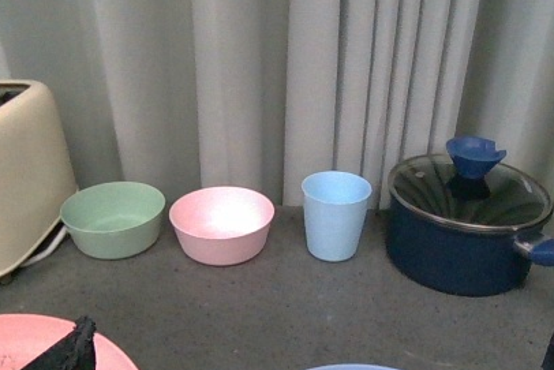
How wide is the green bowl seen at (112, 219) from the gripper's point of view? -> 0.111 m
